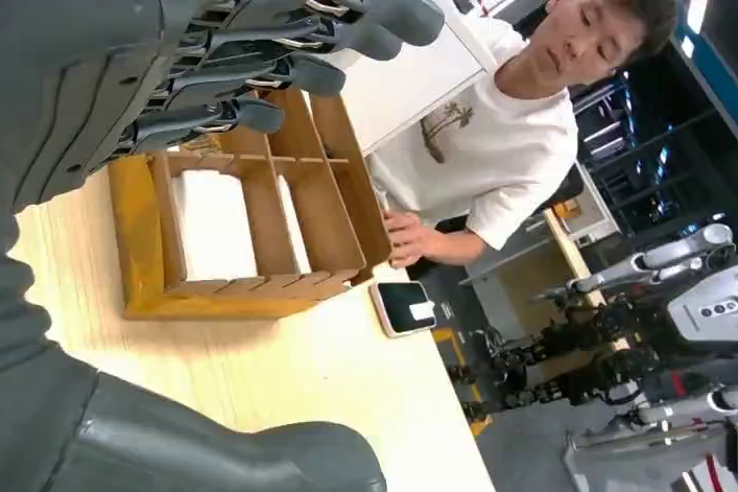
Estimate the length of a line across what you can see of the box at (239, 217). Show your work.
Actual size ≈ 20.4 cm
Edge pixels: (120, 258), (366, 174)
Size in pixels = √((366 − 120)² + (258 − 174)²) = 260 px
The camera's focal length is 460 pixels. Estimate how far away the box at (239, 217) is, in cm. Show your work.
Depth = focal length × actual size ÷ size in pixels = 460 × 20.4 ÷ 260 = 36.1 cm
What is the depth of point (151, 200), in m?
0.310
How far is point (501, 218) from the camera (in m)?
0.832
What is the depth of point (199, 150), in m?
0.319
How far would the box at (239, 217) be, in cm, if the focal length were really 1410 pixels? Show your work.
Depth = focal length × actual size ÷ size in pixels = 1410 × 20.4 ÷ 260 = 110.6 cm
